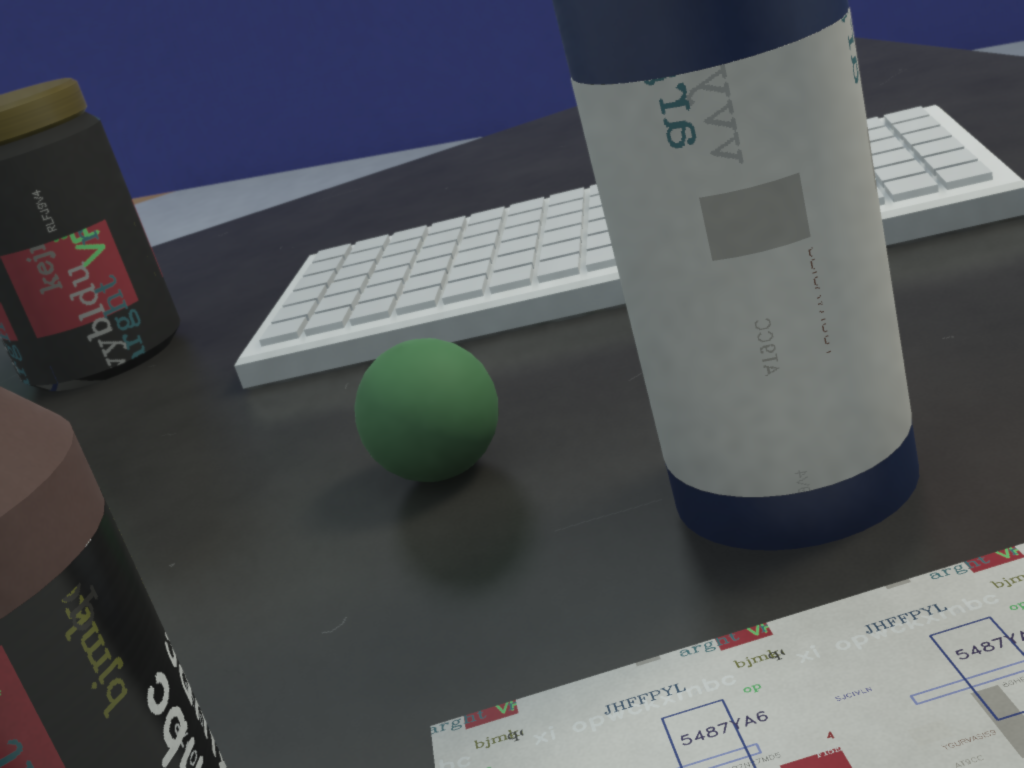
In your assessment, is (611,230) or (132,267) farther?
(132,267)

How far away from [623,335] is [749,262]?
176mm

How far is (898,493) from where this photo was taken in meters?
0.29

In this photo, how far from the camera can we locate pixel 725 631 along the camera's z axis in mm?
268

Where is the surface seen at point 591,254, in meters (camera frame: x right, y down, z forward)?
(0.031, -0.050, 0.474)

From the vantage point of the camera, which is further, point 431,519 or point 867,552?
point 431,519

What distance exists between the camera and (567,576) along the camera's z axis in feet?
1.00

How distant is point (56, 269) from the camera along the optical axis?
52.3cm

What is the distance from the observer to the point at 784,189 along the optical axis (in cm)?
25.5

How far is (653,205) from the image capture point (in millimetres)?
263

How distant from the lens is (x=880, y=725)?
23.0 cm

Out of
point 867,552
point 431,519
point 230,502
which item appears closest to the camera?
point 867,552

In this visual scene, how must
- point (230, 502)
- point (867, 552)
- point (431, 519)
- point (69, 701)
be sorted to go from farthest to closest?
point (230, 502), point (431, 519), point (867, 552), point (69, 701)

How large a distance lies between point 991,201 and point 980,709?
10.04 inches

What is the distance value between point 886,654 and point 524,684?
77 millimetres

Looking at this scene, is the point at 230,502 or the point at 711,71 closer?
the point at 711,71

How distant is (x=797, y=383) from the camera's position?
10.70 inches

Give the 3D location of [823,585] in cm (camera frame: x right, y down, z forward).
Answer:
(6.9, 4.5, 27.4)

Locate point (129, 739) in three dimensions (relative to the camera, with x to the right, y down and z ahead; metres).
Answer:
(-0.063, 0.058, 0.202)

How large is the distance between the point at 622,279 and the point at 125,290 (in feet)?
1.05

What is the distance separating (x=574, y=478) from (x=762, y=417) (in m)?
0.09

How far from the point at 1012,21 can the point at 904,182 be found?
315.5 centimetres

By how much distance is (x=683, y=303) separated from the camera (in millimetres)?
271
